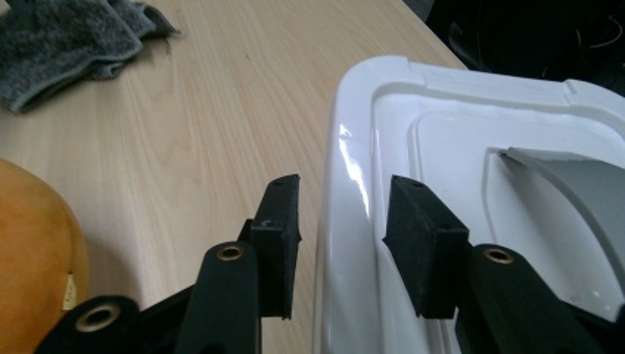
Pixel [92, 291]: more than 4 in from the lens or not? -> Yes.
Can you tell how far pixel [566, 18] is from the camera? Round it. Answer in a sentence. -> From the lens, pixel [566, 18] is about 47 in away.
I'm trying to figure out if pixel [53, 245] or pixel [411, 186] is closer to the camera. Which? Answer in a sentence. -> Looking at pixel [53, 245] and pixel [411, 186], what sits nearer the lens is pixel [411, 186].
Please give distance of pixel [515, 236] from pixel [566, 18]. Round it. Answer in a sentence. -> The straight-line distance between pixel [515, 236] and pixel [566, 18] is 58 in.
Is pixel [165, 188] or pixel [515, 236] the nearer one? Answer in a sentence. -> For pixel [165, 188] versus pixel [515, 236], closer to the camera is pixel [515, 236].
Estimate depth: pixel [58, 297]. Round it. Answer in a sentence. -> The camera depth at pixel [58, 297] is 6 in.
